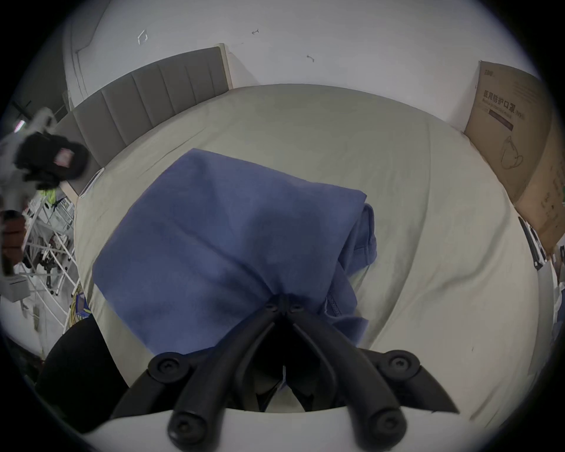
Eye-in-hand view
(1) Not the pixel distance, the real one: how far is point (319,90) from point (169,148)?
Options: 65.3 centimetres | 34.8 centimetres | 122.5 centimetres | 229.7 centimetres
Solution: 65.3 centimetres
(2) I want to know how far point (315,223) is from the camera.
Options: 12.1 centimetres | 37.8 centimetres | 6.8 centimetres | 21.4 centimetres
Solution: 12.1 centimetres
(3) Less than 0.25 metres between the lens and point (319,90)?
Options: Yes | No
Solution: No
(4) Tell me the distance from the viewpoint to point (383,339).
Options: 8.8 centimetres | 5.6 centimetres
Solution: 8.8 centimetres
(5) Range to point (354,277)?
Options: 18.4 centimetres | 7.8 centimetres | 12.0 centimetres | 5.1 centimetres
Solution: 12.0 centimetres
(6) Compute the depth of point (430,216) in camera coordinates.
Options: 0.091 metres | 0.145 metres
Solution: 0.145 metres
